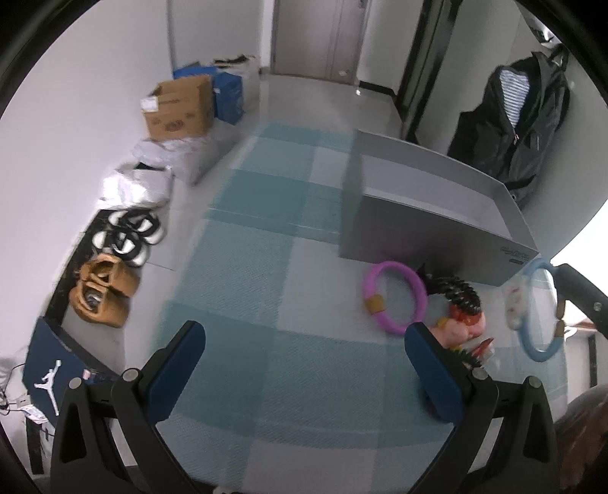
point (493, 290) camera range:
7 inches.
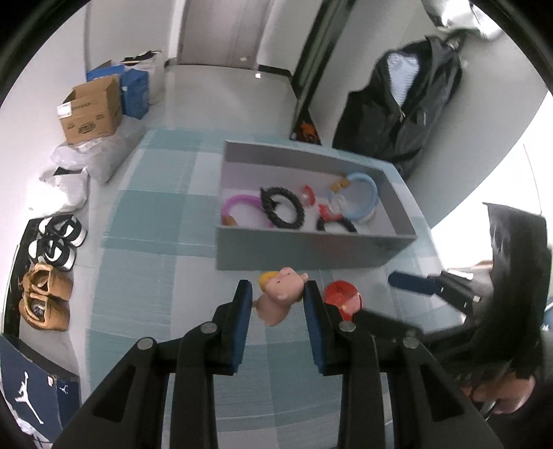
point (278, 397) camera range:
5 inches.
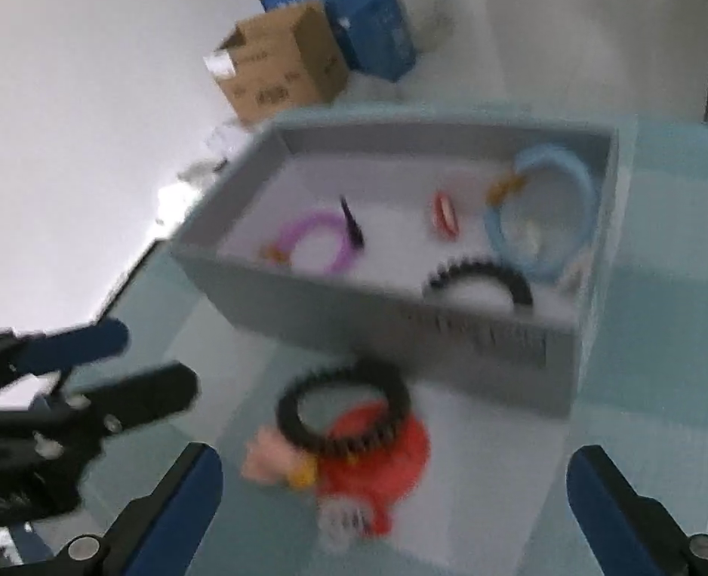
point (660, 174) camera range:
8 inches.
